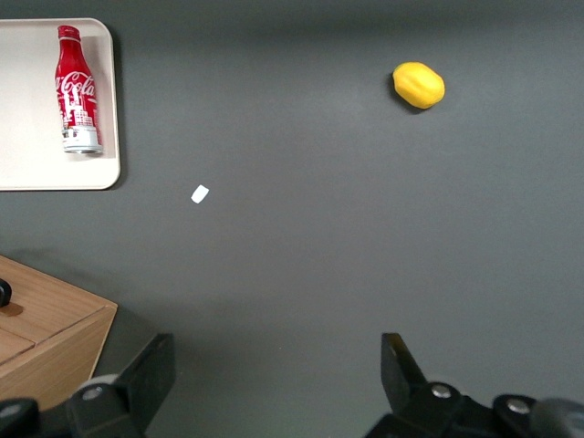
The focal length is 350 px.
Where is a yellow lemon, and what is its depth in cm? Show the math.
Position in the image: (418, 84)
Edges: (397, 67), (438, 101)
Span in the image = √((438 - 397)² + (101 - 67)²) = 53 px
Real span ≈ 7.9 cm
Depth = focal length × real span / span in the image = 350 × 7.9 / 53 = 52.2 cm
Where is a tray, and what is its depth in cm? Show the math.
Position in the image: (35, 163)
Edges: (59, 19), (59, 189)
Span in the image = 189 - 19 = 170 px
Real span ≈ 27.1 cm
Depth = focal length × real span / span in the image = 350 × 27.1 / 170 = 55.8 cm
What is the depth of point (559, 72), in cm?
54.6
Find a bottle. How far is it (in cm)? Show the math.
Position in the image: (74, 79)
Edges: (67, 26), (83, 152)
Span in the image = √((83 - 67)² + (152 - 26)²) = 127 px
Real span ≈ 18.9 cm
Depth = focal length × real span / span in the image = 350 × 18.9 / 127 = 52.1 cm
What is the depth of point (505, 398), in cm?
9.2
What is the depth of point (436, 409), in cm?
8.7
